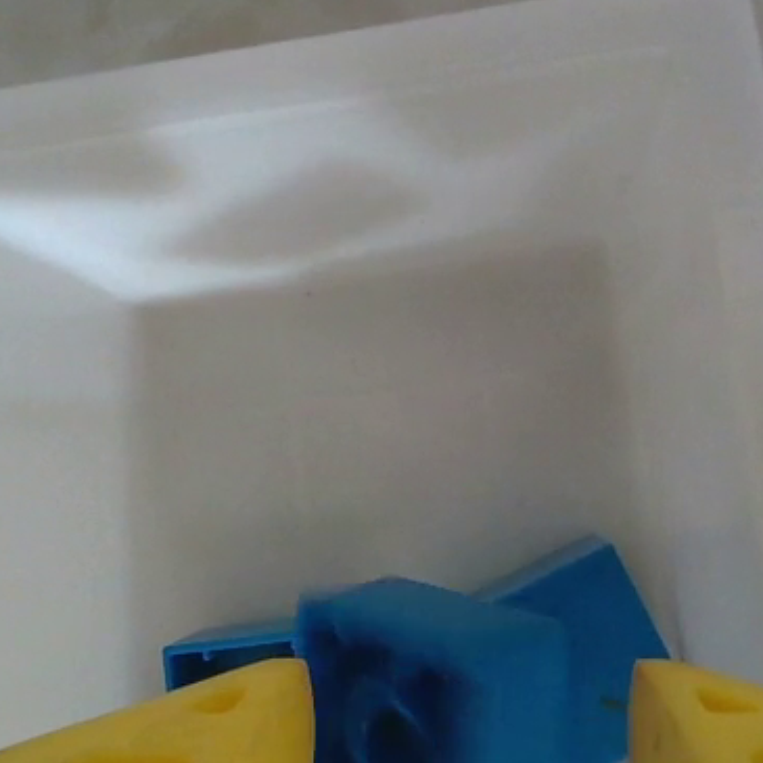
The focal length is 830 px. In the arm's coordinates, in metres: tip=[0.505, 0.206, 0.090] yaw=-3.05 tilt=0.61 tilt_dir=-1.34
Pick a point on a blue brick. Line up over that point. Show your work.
Blue brick: at (440, 686)
Where the gripper would land: (483, 674)
Error right in the image ≈ -0.006 m
Error up in the image ≈ -0.001 m
Image right, in the arm's axes = (cos(yaw), sin(yaw)) = (cos(-3.05), sin(-3.05)) = (-0.996, -0.091)
Image up, in the arm's axes = (-sin(yaw), cos(yaw)) = (0.091, -0.996)
Move = error right * image right + error up * image up = -0.006 * (-0.996, -0.091) + (-0.001) * (0.091, -0.996) = (0.006, 0.002) m
New position = tip + move = (0.505, 0.206) + (0.006, 0.002) = (0.511, 0.208) m
Length of the move = sqrt(0.006^2 + 0.002^2) = 0.006 m
Lined up already (within 0.02 m)? 0.006 < 0.02, so yes
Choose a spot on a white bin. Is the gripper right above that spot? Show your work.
White bin: at (176, 345)
Where the gripper would land: (483, 674)
Error right in the image ≈ -0.068 m
Error up in the image ≈ 0.057 m
Image right, in the arm's axes = (cos(yaw), sin(yaw)) = (cos(-3.05), sin(-3.05)) = (-0.996, -0.091)
Image up, in the arm's axes = (-sin(yaw), cos(yaw)) = (0.091, -0.996)
Move = error right * image right + error up * image up = -0.068 * (-0.996, -0.091) + 0.057 * (0.091, -0.996) = (0.073, -0.051) m
New position = tip + move = (0.505, 0.206) + (0.073, -0.051) = (0.578, 0.155) m
Length of the move = sqrt(0.073^2 + (-0.051)^2) = 0.089 m
Lined up (within 0.02 m)? 0.089 >= 0.02, so no
